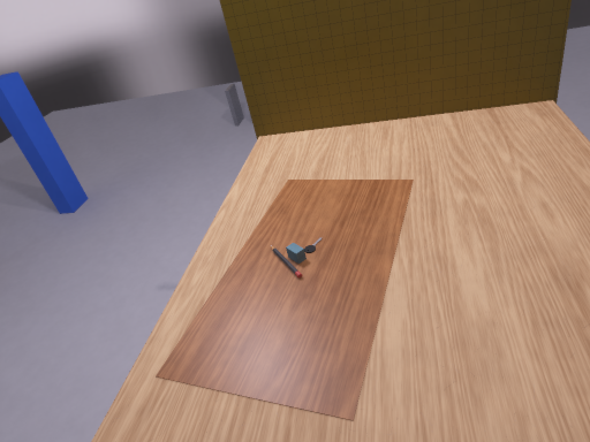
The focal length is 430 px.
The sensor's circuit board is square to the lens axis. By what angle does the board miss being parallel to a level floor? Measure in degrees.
57 deg
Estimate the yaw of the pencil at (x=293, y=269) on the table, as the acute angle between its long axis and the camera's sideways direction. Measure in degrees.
60 deg
